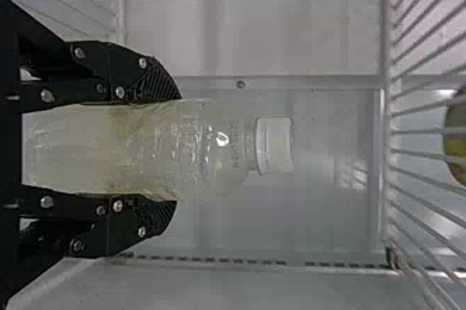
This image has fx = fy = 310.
**Question:** To grasp the white cap, what opening width is needed? Don't use digits.
**Answer:** Two centimetres

**Question:** Depth reading at the white cap? Don't use digits.
**Answer:** Sixteen centimetres

**Question:** How long is the white cap in actual size? Don't use digits.
**Answer:** Three centimetres

